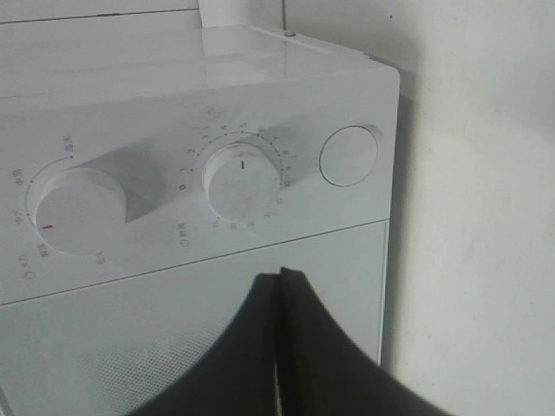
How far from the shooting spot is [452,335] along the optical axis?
253mm

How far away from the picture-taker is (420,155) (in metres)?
0.255

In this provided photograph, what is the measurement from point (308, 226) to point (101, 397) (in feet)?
0.516

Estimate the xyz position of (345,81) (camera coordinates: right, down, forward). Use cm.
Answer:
(3.5, -5.7, 22.3)

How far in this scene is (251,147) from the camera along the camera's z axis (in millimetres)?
213

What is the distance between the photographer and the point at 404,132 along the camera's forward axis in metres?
0.267

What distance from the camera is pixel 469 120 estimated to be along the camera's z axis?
8.24 inches

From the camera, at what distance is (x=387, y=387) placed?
0.066 metres

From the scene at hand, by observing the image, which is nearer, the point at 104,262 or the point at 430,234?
the point at 104,262

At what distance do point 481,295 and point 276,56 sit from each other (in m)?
0.181

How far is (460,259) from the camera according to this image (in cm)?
23.5

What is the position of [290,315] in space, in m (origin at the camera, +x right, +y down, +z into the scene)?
(0.003, 0.026, 0.092)

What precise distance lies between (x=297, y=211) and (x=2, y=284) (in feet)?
0.499

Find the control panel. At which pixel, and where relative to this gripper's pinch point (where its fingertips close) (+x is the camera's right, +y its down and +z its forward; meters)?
(200, 173), offset (-0.039, -0.040, 0.098)

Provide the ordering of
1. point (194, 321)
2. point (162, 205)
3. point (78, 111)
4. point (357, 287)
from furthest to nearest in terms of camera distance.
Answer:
point (357, 287) > point (194, 321) > point (162, 205) > point (78, 111)

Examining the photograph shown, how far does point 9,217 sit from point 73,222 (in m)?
0.034

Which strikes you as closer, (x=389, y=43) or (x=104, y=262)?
(x=104, y=262)

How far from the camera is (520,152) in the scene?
0.600 ft
